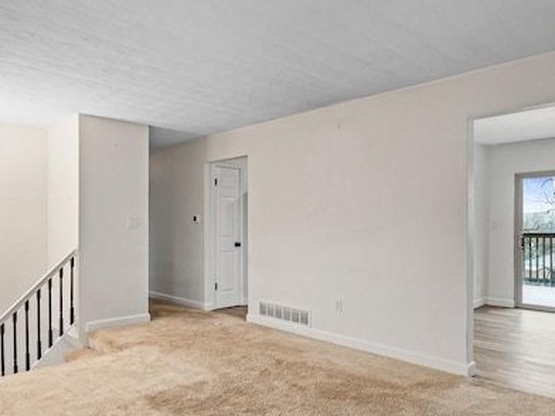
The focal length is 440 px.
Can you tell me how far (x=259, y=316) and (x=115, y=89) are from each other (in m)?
3.02

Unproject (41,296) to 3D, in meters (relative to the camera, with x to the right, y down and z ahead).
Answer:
(-2.79, 1.05, 5.00)

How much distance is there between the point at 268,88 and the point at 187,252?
3.25 meters

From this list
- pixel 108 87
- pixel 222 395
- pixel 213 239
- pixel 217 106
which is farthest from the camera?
pixel 213 239

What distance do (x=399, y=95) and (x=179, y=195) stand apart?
3.66 meters

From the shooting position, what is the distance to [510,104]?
357 cm

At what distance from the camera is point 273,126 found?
5290mm

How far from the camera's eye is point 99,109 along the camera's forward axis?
4.54 metres

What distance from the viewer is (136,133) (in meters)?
5.21

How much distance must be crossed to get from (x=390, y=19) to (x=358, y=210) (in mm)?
2069

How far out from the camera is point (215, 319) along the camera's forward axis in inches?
218

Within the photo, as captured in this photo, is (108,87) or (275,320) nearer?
(108,87)

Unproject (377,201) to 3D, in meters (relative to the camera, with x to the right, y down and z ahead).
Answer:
(0.94, -0.05, 4.32)

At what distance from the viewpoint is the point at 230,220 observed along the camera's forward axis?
6.56 m

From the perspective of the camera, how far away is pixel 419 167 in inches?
160

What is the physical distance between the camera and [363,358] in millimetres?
4040

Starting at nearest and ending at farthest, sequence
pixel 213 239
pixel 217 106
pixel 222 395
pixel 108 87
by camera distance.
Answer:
pixel 222 395 → pixel 108 87 → pixel 217 106 → pixel 213 239

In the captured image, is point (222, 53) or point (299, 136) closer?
point (222, 53)

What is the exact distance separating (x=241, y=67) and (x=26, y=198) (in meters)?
3.46

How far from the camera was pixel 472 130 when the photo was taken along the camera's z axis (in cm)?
390

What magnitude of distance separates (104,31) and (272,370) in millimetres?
2806

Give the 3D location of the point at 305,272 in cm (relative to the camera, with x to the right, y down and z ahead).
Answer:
(30, 72, 491)

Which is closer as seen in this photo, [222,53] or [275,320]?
[222,53]
